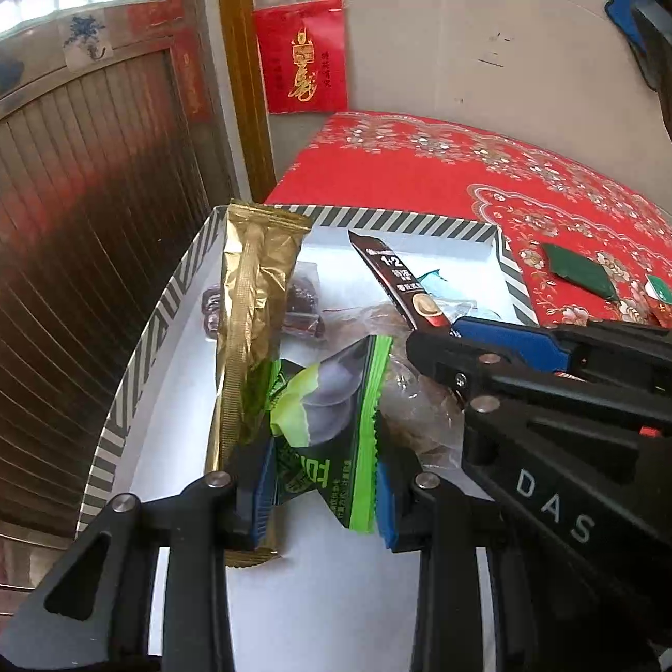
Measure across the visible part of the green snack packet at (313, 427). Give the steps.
Actual size ≈ 3.3 cm
Endpoints: (270, 422), (374, 434)
Size in the image = sqrt((374 - 270)^2 + (434 - 422)^2) = 105 px
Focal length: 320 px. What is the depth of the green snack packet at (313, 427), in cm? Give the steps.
Distance from the camera = focal length * actual size / size in the image = 320 * 3.3 / 105 = 10.1 cm
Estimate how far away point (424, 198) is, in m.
0.297
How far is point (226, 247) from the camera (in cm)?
15.3
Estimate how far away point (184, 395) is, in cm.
17.7
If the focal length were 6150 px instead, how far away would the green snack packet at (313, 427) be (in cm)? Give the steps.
Distance from the camera = focal length * actual size / size in the image = 6150 * 3.3 / 105 = 193.3 cm
